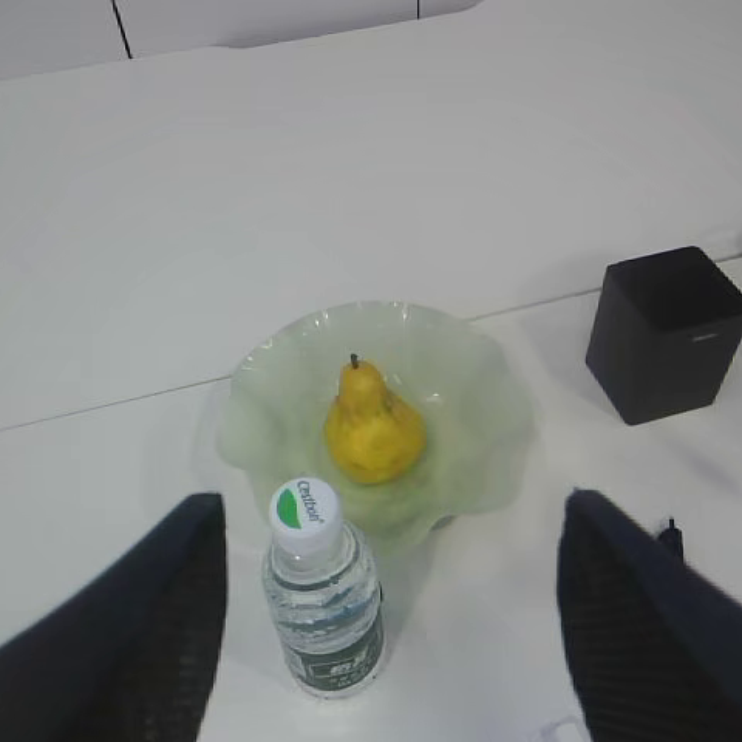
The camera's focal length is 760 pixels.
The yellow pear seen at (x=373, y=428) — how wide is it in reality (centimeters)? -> 7.2 cm or so.
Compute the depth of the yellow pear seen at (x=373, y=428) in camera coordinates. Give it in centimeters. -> Close to 51.3 cm.
